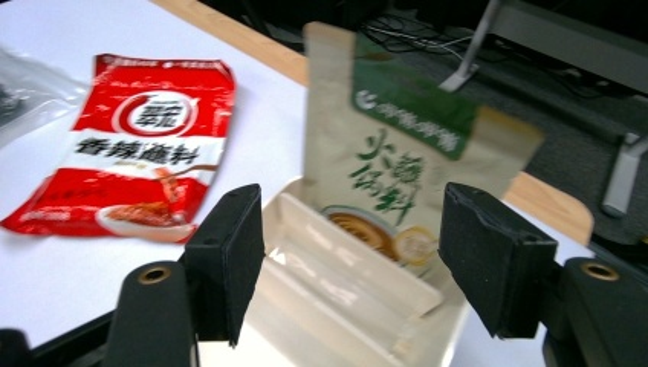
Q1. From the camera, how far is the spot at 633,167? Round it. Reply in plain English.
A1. Maybe 131 centimetres.

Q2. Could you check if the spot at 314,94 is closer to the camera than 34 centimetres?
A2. yes

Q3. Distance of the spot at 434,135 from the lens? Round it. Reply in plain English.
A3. That's 18 centimetres.

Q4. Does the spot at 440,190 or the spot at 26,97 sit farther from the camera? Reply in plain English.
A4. I think the spot at 26,97.

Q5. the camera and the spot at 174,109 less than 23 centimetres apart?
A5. no

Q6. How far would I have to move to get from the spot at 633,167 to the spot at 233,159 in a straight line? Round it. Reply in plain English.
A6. Around 164 centimetres.

